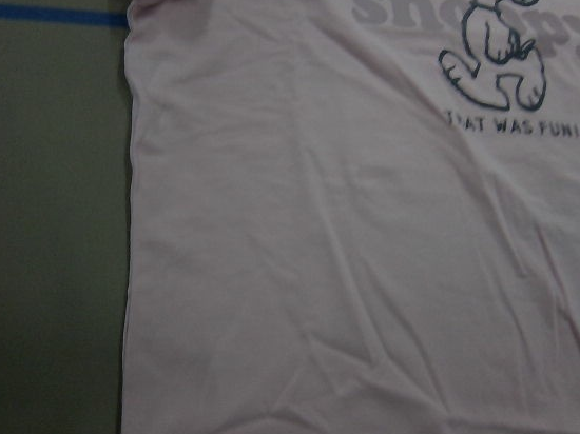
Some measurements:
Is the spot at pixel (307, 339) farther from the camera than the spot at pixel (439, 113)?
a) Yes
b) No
b)
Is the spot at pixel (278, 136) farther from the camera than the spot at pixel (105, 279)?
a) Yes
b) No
a)
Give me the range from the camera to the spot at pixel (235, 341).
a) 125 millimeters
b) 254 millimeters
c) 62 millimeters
b)
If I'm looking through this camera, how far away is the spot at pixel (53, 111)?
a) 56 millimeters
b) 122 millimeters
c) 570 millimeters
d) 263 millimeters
d)
